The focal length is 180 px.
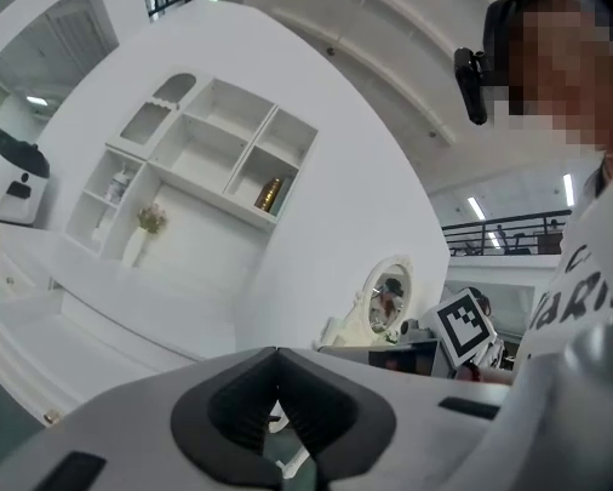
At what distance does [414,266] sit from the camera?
1.592 metres

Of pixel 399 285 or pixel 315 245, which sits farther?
pixel 399 285

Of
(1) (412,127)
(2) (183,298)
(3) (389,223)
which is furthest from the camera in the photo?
(1) (412,127)

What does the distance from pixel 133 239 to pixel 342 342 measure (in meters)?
1.413

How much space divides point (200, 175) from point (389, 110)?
540.2 cm

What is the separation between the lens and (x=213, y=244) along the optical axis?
94.1 cm

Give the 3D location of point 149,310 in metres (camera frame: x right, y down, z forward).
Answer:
(-0.489, 0.204, 0.426)

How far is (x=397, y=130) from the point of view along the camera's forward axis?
14.471ft

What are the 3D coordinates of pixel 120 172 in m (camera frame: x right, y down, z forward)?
(-0.879, -0.383, 0.590)

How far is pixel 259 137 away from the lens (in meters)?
0.850

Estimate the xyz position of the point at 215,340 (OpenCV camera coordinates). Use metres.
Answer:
(-0.292, 0.310, 0.501)

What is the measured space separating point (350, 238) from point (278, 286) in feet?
2.028

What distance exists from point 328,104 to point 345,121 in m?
0.200

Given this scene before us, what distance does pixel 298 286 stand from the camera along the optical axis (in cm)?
111.9

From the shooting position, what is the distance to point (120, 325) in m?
0.318

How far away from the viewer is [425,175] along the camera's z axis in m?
4.655

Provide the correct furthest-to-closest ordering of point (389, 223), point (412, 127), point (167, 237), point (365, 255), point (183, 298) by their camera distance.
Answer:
point (412, 127), point (389, 223), point (365, 255), point (167, 237), point (183, 298)

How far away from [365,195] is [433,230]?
965 millimetres

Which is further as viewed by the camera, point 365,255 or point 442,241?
point 442,241

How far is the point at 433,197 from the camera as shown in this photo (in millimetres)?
4574

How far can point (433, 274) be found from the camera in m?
1.720

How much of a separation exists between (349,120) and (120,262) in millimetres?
1908

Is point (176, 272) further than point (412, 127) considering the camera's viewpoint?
No
